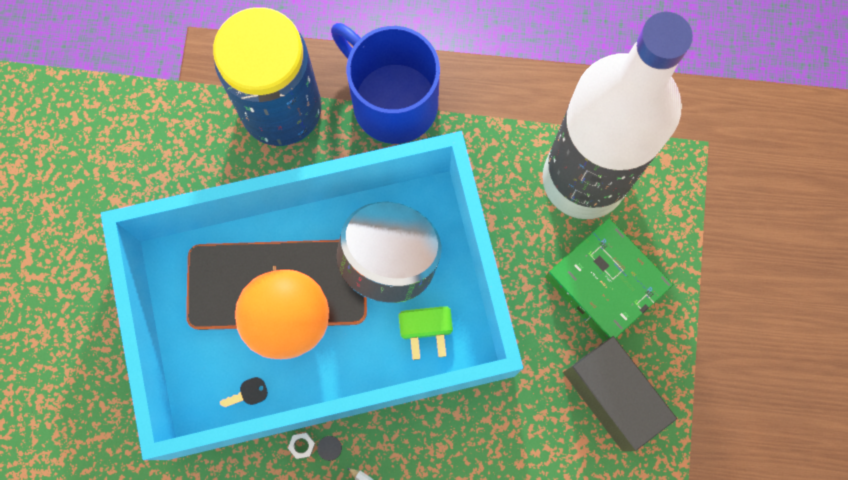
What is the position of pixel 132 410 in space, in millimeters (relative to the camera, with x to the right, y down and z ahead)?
(-247, 144, 830)

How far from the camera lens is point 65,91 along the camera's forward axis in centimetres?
89.4

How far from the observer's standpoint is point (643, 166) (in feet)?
2.40

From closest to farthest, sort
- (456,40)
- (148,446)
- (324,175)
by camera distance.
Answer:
1. (148,446)
2. (324,175)
3. (456,40)

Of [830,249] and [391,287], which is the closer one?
[391,287]

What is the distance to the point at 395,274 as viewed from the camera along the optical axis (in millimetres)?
792

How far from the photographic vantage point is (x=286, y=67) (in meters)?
0.75

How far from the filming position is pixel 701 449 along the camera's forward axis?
2.707ft

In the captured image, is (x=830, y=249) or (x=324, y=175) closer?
(x=324, y=175)

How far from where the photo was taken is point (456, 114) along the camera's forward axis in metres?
0.89

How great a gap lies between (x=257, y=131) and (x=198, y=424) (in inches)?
10.00

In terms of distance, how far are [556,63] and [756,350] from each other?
1.019 feet

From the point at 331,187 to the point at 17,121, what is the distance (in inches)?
11.79

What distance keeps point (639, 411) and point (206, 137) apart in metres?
0.45

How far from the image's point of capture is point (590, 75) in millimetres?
686

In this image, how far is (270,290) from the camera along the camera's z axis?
769 millimetres

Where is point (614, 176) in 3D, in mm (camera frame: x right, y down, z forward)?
(143, -48, 738)
